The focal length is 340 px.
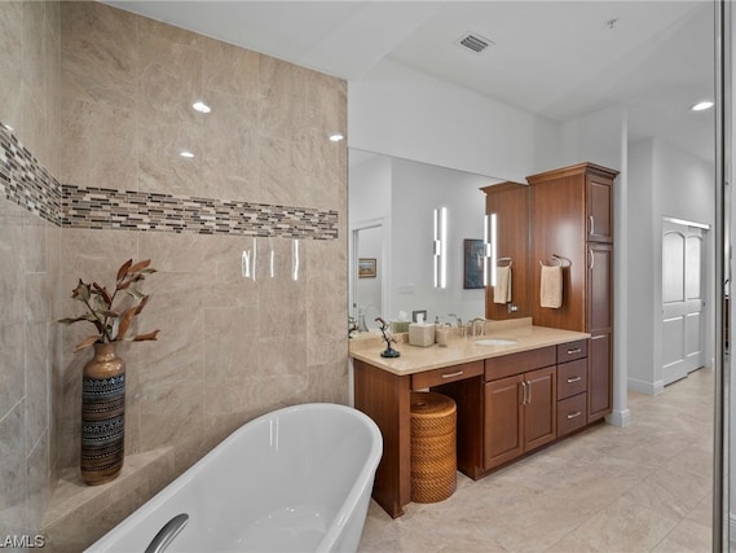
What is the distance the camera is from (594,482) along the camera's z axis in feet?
7.22

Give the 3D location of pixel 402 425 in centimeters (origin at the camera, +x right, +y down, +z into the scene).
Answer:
(20, 83, 191)

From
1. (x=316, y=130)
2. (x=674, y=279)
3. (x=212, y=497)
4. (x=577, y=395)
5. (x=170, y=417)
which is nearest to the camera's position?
(x=212, y=497)

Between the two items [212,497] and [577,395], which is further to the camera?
[577,395]

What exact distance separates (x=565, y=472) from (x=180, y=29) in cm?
357

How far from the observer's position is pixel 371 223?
2426 mm

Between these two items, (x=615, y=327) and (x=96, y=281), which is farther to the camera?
(x=615, y=327)

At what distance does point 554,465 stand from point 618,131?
291cm

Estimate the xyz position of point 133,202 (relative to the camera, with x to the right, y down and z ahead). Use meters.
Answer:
(-1.17, -0.37, 1.73)

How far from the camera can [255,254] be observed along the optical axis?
2023mm

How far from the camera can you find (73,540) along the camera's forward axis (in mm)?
1335

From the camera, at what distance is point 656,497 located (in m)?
2.04

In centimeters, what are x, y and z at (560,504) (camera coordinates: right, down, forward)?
(113, 133, 199)

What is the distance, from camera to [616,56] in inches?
95.8

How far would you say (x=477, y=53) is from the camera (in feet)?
7.96

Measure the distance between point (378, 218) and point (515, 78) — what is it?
1641 millimetres

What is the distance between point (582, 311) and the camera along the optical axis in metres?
2.94

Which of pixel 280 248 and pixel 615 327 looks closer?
pixel 280 248

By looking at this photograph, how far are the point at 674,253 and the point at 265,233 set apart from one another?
156 inches

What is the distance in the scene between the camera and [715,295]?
2.49 feet

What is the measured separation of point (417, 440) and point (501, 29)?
2.62 metres

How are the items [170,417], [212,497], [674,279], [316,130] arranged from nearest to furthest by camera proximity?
1. [212,497]
2. [170,417]
3. [316,130]
4. [674,279]

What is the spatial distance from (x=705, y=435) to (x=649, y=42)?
3029mm
